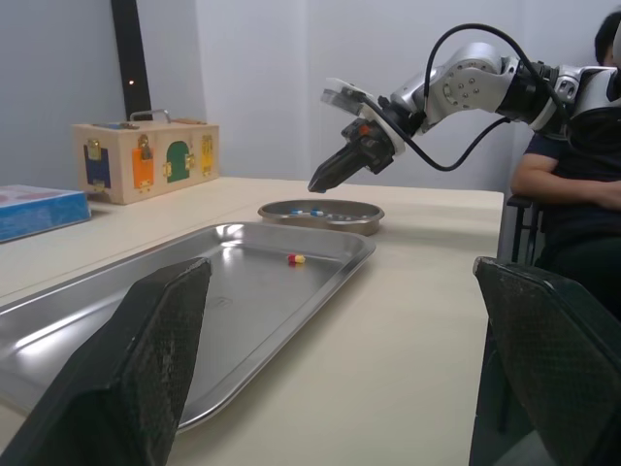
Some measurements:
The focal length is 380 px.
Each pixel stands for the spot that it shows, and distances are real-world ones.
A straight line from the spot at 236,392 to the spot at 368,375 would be 8.1 cm long.
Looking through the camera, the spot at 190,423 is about 16.4 cm away.
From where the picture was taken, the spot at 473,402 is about 20.4 cm away.
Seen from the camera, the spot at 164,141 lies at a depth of 72.1 cm.
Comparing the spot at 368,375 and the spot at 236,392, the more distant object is the spot at 368,375.
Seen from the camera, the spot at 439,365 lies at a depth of 23.3 cm.
